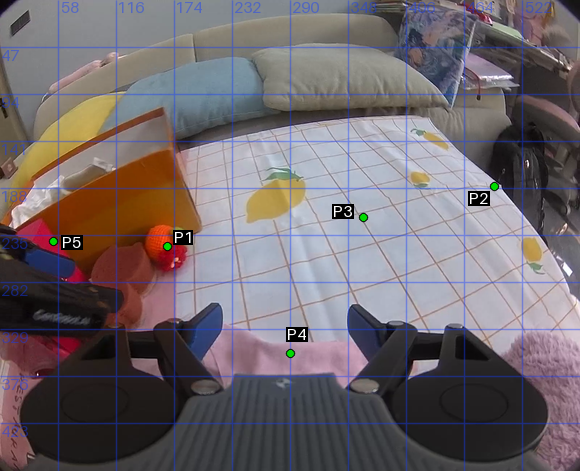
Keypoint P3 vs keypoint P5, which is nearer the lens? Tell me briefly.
Keypoint P5.
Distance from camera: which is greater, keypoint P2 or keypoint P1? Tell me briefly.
Keypoint P2, I'd say.
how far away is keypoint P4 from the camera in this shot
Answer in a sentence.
It's 191 mm away.
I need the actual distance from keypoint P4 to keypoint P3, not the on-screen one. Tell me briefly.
Estimated: 181 mm.
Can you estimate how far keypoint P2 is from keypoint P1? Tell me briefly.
approx 481 mm
